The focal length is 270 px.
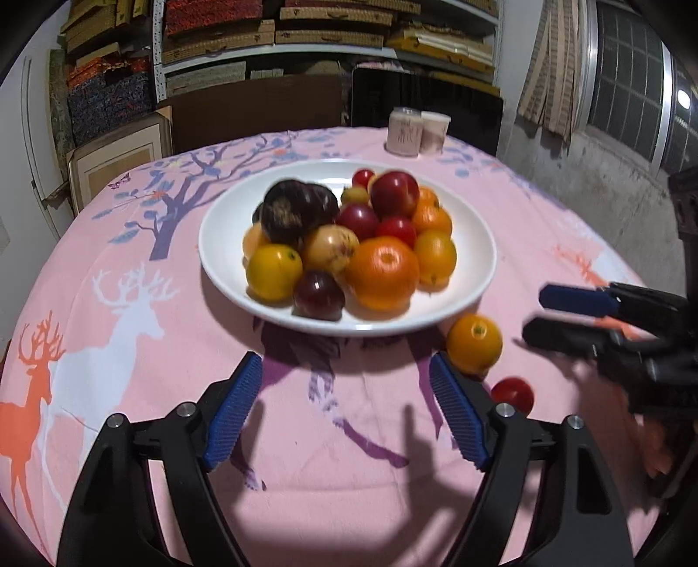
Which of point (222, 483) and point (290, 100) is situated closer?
point (222, 483)

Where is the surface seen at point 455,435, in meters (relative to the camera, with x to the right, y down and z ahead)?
(0.040, 0.053, 0.081)

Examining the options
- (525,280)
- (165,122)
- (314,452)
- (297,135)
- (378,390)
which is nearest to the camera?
(314,452)

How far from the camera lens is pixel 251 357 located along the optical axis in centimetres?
10.7

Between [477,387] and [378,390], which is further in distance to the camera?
[378,390]

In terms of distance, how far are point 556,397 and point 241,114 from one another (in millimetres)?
1379

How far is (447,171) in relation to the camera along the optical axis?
0.42 m

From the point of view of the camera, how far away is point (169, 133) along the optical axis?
34.67 inches

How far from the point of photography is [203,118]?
929mm

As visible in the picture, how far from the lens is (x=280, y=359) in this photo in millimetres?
159

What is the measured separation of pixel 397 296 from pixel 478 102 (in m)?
1.66

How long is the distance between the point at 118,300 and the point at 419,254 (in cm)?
25.5

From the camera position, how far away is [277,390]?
0.476 feet

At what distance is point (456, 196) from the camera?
0.26 m

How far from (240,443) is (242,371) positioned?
2.29 inches

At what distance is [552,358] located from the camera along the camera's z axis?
0.16 meters

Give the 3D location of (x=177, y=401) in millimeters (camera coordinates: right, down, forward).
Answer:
(-102, 69, 129)

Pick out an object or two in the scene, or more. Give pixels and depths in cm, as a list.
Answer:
- pink deer-print tablecloth [131,305]: 17.4 cm
- small red fruit [513,394]: 12.2 cm
- white plate [226,261]: 19.4 cm
